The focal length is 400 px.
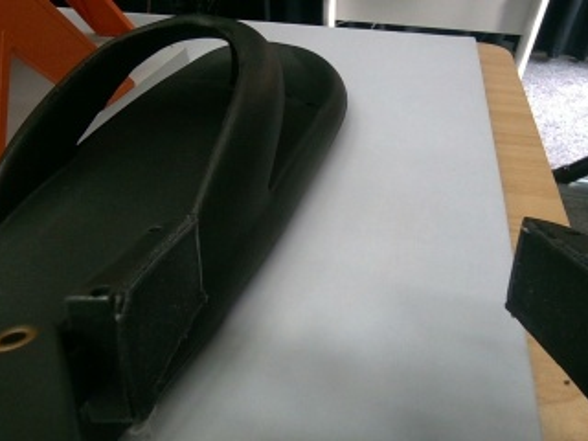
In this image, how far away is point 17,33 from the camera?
0.182 meters

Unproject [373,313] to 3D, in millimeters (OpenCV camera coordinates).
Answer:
(29, 34, 144)

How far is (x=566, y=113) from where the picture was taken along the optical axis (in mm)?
1424

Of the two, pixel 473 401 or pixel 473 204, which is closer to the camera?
pixel 473 401

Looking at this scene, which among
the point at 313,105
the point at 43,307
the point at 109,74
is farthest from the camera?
the point at 313,105

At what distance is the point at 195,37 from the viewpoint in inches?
7.86

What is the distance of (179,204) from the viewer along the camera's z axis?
6.38 inches

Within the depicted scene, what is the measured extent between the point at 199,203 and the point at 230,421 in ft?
0.217

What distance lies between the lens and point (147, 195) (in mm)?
166

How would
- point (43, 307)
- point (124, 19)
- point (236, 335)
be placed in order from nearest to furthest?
point (43, 307) < point (236, 335) < point (124, 19)

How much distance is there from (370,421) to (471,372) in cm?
3.8

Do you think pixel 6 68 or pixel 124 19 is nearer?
pixel 6 68

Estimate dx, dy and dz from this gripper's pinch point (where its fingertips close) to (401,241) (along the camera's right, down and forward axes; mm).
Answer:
(31, 3, 58)

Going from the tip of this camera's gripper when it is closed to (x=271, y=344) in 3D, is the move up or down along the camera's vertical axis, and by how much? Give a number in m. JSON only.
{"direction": "down", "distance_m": 0.036}

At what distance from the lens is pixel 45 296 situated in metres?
0.113

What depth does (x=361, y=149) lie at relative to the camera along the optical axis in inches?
8.78

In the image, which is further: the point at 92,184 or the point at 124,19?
the point at 124,19

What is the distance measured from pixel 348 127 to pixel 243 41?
0.279ft

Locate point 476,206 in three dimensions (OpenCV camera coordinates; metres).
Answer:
(0.087, -0.007, 0.185)

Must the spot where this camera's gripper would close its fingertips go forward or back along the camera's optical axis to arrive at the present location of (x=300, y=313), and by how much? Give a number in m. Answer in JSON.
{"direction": "forward", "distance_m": 0.033}

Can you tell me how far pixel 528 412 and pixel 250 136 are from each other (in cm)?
12.9

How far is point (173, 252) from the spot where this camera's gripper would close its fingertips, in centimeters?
4.9

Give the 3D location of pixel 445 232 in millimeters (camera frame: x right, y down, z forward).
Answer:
(67, 5, 174)

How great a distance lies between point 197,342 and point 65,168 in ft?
0.350

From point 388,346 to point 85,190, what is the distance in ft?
0.439

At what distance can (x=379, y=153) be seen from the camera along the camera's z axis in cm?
22.0

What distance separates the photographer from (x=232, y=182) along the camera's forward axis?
13.9 centimetres
